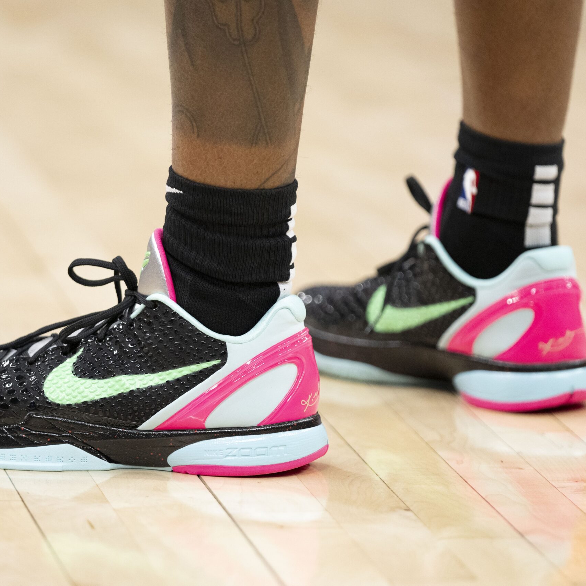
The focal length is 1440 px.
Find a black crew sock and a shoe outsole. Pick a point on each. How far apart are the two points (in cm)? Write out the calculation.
Black crew sock: at (228, 250), depth ≈ 102.3 cm
Shoe outsole: at (180, 461), depth ≈ 105.1 cm
Gap across the image ≈ 15.7 cm
Depth gap = 105.1 − 102.3 = 2.8 cm
Straight-line distance = √(gap across the image² + depth gap²) = √(15.7² + 2.8²) = 15.9 cm
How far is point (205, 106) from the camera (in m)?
1.004
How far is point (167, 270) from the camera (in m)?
1.039
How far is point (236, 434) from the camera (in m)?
1.045
